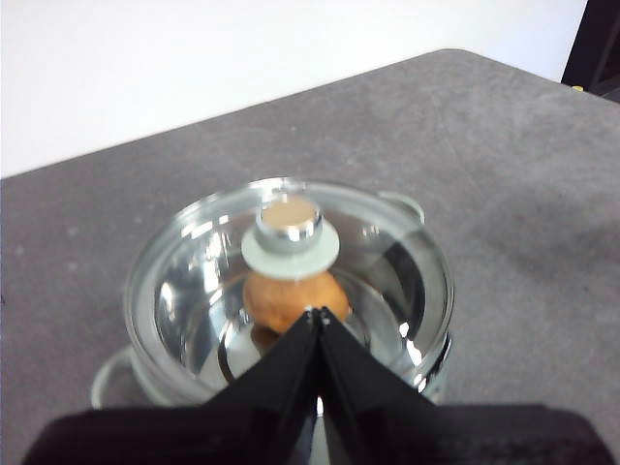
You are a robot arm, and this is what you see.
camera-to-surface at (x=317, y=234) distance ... 30.3 centimeters
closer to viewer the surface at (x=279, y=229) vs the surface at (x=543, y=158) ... the surface at (x=279, y=229)
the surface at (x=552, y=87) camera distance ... 93.0 centimeters
